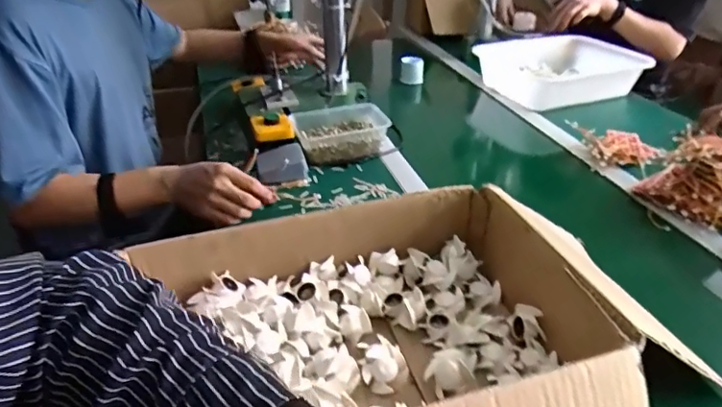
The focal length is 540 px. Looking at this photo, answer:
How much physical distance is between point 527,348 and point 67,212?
2.277 feet

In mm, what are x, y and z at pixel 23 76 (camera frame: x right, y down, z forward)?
(-489, -184, 780)

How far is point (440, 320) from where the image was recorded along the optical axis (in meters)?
0.585

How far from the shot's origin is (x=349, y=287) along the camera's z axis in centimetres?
61.7

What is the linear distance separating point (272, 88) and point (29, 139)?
1.498 ft

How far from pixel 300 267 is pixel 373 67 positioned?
1.534m

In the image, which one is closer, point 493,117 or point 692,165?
point 692,165

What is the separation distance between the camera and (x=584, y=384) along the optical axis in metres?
0.399

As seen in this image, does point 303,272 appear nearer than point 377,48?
Yes

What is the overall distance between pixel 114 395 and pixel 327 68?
35.77 inches

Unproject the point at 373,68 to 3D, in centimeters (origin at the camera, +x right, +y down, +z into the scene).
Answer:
(4.6, -51.2, 204.2)

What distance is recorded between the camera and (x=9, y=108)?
0.768 metres

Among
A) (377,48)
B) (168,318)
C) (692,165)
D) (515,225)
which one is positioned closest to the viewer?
(168,318)

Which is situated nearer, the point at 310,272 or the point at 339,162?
the point at 310,272

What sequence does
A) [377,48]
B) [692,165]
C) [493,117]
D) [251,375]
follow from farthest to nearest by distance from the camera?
1. [377,48]
2. [493,117]
3. [692,165]
4. [251,375]

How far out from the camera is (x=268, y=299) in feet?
1.967

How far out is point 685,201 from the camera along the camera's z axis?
0.815 metres

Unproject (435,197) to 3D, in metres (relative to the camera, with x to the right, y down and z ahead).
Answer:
(0.089, -0.007, 0.645)

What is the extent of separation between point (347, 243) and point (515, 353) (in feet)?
0.724

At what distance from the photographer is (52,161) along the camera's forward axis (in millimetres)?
823

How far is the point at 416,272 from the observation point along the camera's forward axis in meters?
0.642

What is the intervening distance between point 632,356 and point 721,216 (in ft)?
1.651

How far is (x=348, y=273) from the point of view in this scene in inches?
24.55
